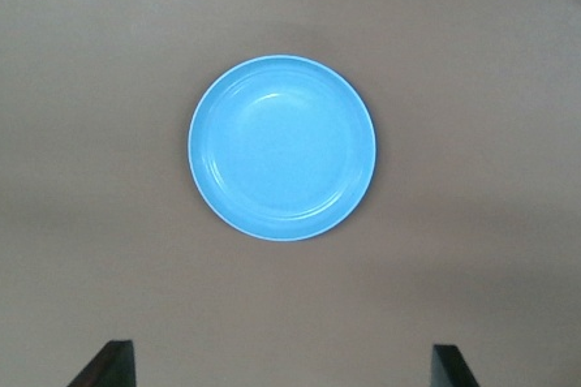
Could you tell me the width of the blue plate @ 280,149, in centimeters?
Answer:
20.1 cm
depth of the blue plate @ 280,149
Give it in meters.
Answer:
0.552 m
